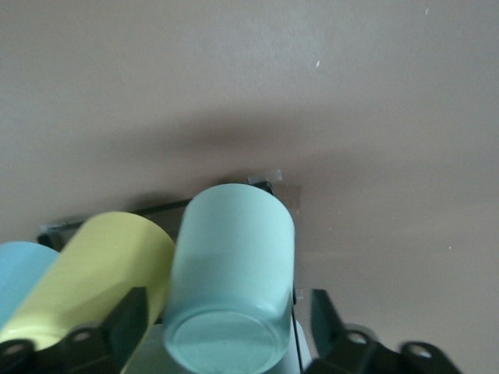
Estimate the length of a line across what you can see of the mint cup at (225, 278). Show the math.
True span: about 6.3 cm
Endpoints: (171, 278), (293, 278)
Apparent span = 293 - 171 = 122 px
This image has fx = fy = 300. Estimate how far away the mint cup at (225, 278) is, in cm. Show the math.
Depth = focal length * true span / apparent span = 300 * 6.3 / 122 = 15.5 cm
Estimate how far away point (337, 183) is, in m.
0.276
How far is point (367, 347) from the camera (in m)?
0.102
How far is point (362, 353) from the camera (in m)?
0.099
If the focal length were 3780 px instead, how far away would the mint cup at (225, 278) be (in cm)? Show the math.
Depth = focal length * true span / apparent span = 3780 * 6.3 / 122 = 195.2 cm
